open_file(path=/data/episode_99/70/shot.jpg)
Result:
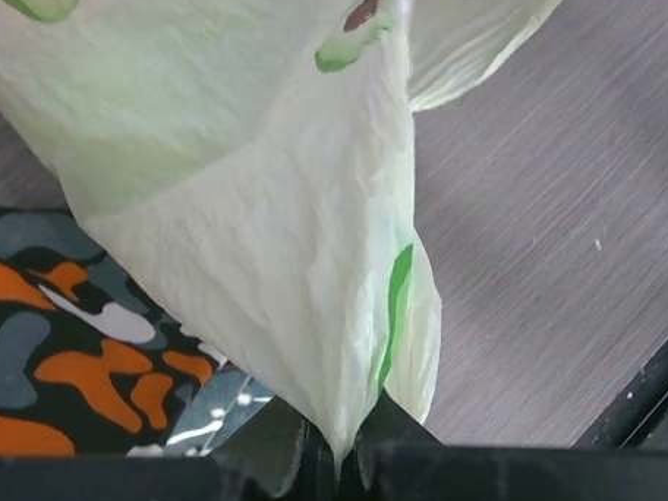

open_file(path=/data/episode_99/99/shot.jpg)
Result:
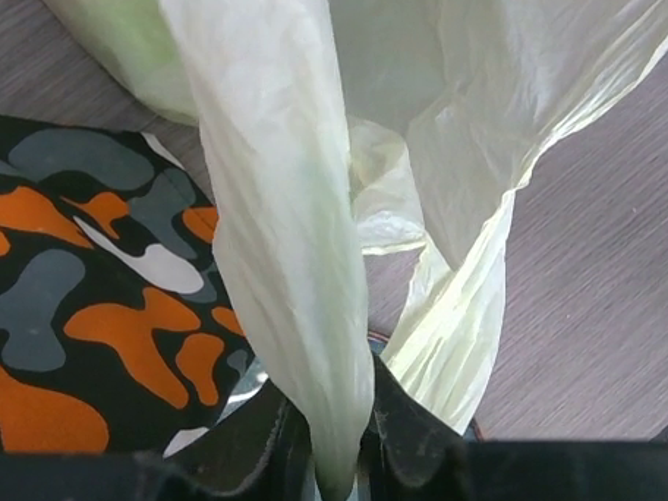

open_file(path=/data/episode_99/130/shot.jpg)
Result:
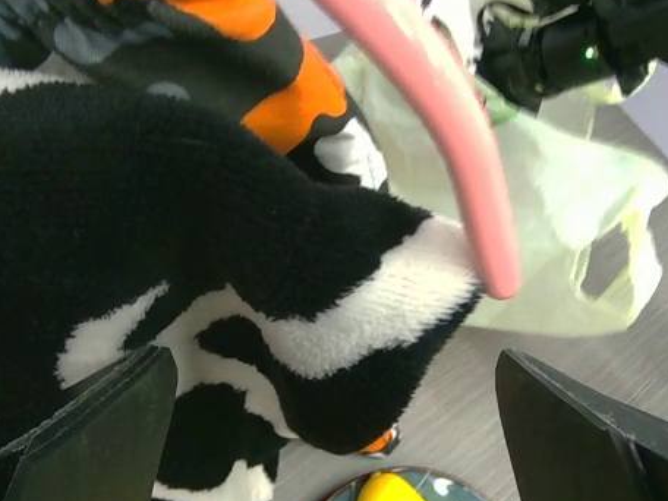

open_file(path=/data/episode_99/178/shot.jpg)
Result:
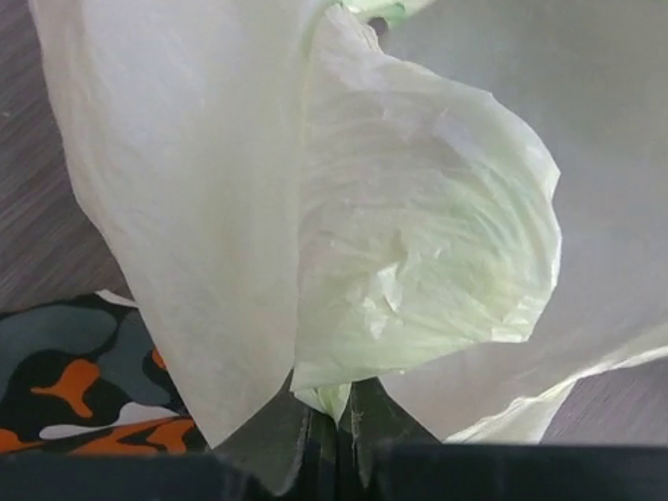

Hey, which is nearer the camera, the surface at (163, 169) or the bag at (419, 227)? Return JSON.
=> {"answer": "bag at (419, 227)"}
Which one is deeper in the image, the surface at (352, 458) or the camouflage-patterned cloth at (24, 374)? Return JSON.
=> {"answer": "camouflage-patterned cloth at (24, 374)"}
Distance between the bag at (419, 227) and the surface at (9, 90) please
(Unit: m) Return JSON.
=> {"answer_m": 0.245}
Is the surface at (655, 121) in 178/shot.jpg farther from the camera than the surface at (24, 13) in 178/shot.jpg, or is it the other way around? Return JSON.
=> {"answer": "surface at (655, 121) in 178/shot.jpg"}
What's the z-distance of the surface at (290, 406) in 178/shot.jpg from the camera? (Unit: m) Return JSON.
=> {"answer_m": 0.099}
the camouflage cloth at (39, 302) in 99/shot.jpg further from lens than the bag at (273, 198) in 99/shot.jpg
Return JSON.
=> {"answer": true}
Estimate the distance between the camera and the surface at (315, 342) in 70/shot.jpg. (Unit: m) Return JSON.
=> {"answer_m": 0.113}
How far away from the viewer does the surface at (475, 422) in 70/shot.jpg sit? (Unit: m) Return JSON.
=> {"answer_m": 0.381}
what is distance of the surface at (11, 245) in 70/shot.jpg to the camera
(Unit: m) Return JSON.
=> {"answer_m": 0.283}
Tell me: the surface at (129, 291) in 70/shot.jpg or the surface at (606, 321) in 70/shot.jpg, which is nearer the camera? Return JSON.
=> {"answer": "surface at (129, 291) in 70/shot.jpg"}
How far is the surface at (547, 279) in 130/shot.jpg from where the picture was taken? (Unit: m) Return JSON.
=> {"answer_m": 0.428}
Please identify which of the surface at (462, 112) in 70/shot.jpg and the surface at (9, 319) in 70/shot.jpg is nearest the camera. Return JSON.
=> {"answer": "surface at (9, 319) in 70/shot.jpg"}
